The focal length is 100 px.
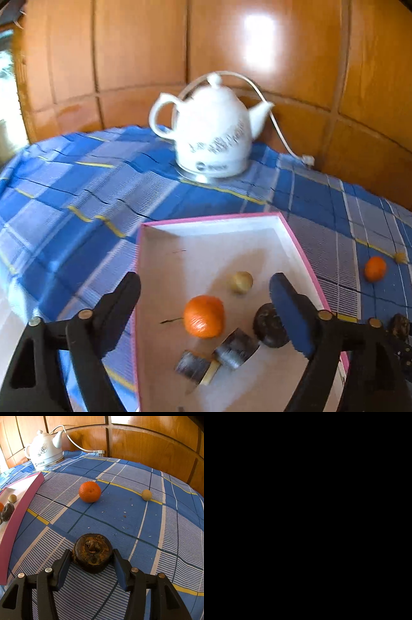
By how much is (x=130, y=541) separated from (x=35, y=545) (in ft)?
0.466

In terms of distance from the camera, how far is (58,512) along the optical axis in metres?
0.161

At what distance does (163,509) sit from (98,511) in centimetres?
13.5

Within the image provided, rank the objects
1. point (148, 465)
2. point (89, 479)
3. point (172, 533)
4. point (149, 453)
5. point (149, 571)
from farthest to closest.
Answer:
1. point (148, 465)
2. point (149, 453)
3. point (89, 479)
4. point (172, 533)
5. point (149, 571)

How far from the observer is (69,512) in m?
0.162

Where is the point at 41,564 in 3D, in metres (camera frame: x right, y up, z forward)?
(-0.080, -0.063, 0.100)

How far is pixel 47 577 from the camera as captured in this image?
2.23 inches

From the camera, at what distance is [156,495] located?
200mm

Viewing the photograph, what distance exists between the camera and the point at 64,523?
0.480ft

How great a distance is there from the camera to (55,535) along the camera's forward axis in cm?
13.2

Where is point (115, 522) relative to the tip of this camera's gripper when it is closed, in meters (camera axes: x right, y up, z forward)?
(0.035, 0.040, 0.027)

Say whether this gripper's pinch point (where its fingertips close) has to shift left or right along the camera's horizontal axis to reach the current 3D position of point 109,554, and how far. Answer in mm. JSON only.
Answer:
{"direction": "right", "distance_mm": 22}

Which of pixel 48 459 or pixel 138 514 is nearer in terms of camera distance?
pixel 138 514

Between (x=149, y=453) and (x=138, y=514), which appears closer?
(x=138, y=514)

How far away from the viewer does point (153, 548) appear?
12.3cm

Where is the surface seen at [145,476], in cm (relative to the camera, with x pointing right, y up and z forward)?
(13.6, 12.9, 25.6)

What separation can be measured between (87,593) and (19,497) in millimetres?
287

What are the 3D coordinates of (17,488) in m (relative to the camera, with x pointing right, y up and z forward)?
(-0.295, 0.113, 0.233)

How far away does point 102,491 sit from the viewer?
0.660 feet

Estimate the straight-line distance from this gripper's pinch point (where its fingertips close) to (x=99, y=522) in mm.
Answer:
47

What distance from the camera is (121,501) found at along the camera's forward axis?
0.599 feet

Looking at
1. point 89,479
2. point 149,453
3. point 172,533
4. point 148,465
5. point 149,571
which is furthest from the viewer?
point 148,465

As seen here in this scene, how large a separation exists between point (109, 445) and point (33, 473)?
357mm

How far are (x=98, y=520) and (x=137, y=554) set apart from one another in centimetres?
7.8

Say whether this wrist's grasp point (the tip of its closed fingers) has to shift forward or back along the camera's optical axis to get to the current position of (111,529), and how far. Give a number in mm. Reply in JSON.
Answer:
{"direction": "forward", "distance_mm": 18}

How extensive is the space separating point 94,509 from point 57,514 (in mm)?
67

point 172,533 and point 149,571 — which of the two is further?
point 172,533
